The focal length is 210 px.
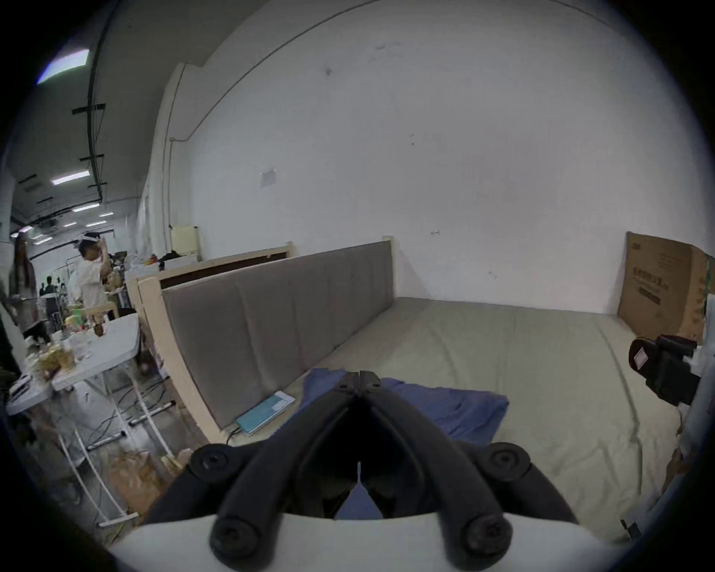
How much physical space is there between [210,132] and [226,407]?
3.596 metres

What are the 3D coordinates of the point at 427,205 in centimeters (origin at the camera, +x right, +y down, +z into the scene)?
(39.2, -46.2, 109.6)

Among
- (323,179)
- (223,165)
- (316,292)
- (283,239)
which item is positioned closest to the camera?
(316,292)

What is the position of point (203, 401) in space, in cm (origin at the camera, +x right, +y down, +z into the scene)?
(-33.6, 25.0, 33.8)

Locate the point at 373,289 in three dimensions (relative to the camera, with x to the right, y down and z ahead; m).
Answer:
(0.075, 0.012, 1.009)

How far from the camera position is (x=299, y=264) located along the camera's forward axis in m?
0.607

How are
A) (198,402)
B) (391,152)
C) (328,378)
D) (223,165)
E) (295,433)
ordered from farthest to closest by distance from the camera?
(223,165) > (391,152) > (328,378) > (198,402) > (295,433)

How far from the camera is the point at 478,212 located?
3.170 feet

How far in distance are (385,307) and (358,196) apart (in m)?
0.728

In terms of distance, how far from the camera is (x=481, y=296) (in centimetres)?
107.0

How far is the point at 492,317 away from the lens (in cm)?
87.8

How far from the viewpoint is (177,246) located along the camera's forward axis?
2.375 meters

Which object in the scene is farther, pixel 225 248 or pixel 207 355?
pixel 225 248

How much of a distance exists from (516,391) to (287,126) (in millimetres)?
2187

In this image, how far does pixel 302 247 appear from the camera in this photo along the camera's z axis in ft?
5.366

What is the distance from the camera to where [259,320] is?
483mm

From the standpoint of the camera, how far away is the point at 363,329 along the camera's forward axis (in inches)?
36.04

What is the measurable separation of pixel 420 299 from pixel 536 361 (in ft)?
2.578

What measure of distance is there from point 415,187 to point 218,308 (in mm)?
1131

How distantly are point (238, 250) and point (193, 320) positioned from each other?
213.9 centimetres

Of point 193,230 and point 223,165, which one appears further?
point 193,230

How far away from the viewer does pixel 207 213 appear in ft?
7.943

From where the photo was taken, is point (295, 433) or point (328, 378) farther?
point (328, 378)
